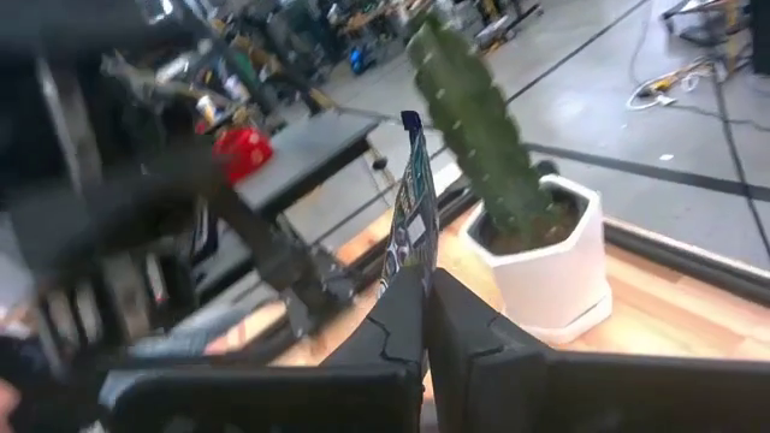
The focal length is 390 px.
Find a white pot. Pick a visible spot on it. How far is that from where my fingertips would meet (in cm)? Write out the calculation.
Where the fingertips would meet: at (419, 285), depth ≈ 10.9 cm
White pot: at (551, 277), depth ≈ 37.9 cm
Forward = object depth − fingertip depth = 37.9 − 10.9 = 27.0 cm
Right of the fingertips ≈ 15.5 cm
Down from the fingertips ≈ 3.9 cm
Distance = √(forward² + right² + down²) = √(27.0² + 15.5² + 3.9²) = 31.4 cm
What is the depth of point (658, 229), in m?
1.509
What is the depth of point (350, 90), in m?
5.673
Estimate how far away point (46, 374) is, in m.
0.534
